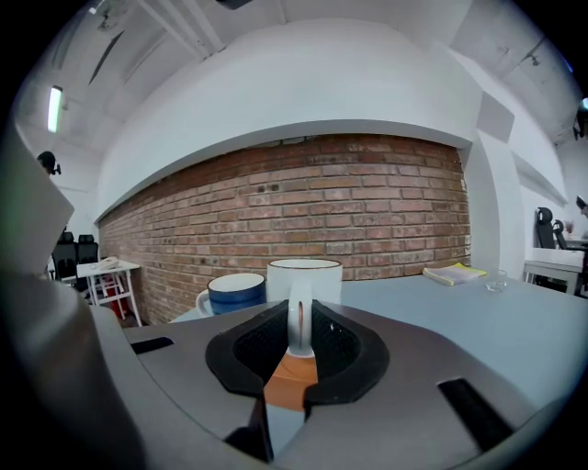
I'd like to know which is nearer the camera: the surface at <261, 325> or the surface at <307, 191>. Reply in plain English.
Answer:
Between the surface at <261, 325> and the surface at <307, 191>, the lens is nearest to the surface at <261, 325>.
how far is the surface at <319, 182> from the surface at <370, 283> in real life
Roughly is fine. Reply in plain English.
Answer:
The real-world distance between the surface at <370, 283> and the surface at <319, 182> is approximately 19 inches.
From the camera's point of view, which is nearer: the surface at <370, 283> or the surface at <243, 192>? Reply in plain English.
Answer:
Comparing how far the surface at <370, 283> and the surface at <243, 192> are from the camera, the nearer is the surface at <370, 283>.
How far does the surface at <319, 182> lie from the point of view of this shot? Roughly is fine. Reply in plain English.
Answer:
Looking through the camera, the surface at <319, 182> is about 23 inches away.
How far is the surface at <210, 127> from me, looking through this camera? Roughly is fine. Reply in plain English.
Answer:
The surface at <210, 127> is at a depth of 21 inches.
